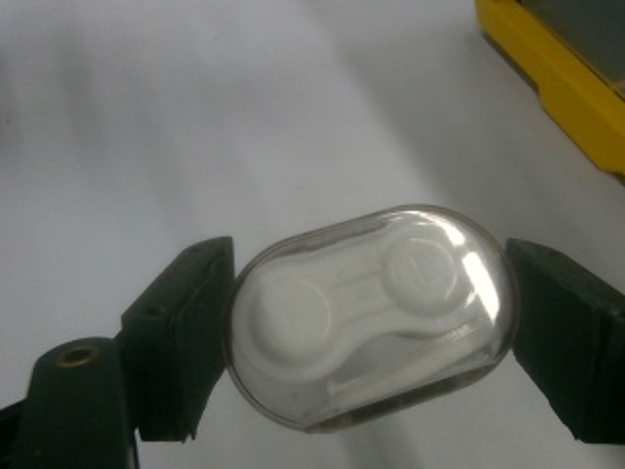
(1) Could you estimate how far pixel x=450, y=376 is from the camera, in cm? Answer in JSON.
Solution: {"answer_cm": 7.2}
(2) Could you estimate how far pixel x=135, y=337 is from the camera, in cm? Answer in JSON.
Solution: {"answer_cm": 6.3}
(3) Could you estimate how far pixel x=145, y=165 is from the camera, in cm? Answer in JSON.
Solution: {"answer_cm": 21.0}
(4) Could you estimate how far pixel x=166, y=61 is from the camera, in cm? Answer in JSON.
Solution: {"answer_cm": 24.5}
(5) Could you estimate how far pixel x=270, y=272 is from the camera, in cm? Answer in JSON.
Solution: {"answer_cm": 7.8}
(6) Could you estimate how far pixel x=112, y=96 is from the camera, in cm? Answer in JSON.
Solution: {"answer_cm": 23.2}
